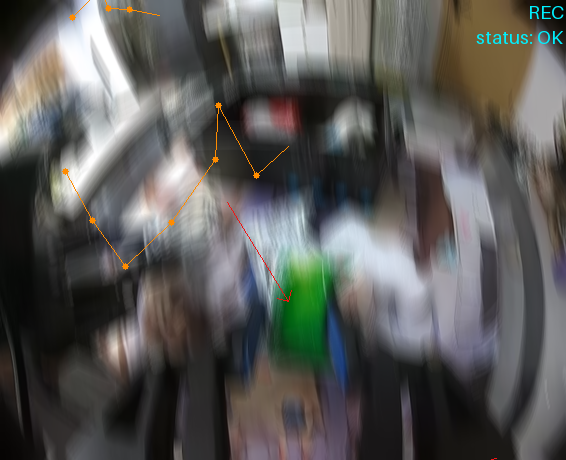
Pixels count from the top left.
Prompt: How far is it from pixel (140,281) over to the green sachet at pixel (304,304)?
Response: 10.4 centimeters

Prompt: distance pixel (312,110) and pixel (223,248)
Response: 18.3 centimeters

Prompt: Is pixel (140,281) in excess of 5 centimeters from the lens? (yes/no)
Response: Yes

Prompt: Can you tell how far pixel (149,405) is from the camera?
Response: 3.9 centimeters

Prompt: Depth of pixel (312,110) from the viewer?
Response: 21.6 centimeters

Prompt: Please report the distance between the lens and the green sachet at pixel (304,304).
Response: 10.6 centimeters

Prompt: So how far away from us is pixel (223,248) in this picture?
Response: 18.8 centimeters

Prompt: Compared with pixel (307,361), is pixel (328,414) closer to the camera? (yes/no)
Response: No

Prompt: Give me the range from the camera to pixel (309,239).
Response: 16.4 centimeters

